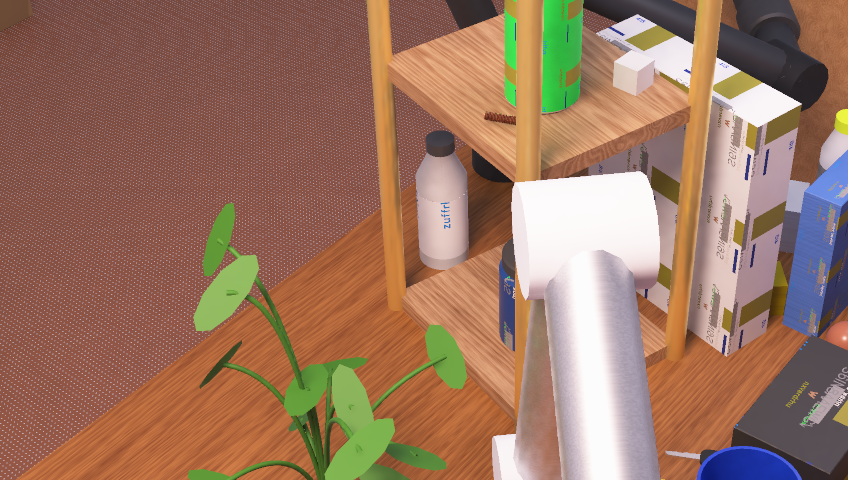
Need depth of the bottle at (442, 204) from the camera.
Options: 5 feet | 3 feet | 9 feet | 17 feet

5 feet

Depth to the block at (633, 72), please.
Options: 6 feet | 4 feet | 10 feet

4 feet

Say the depth of the spot at pixel (410, 9).
Options: 12 feet | 23 feet | 44 feet

12 feet

Which object has the greater depth, the spot at pixel (4, 345) or the spot at pixel (243, 66)?
Options: the spot at pixel (4, 345) | the spot at pixel (243, 66)

the spot at pixel (243, 66)

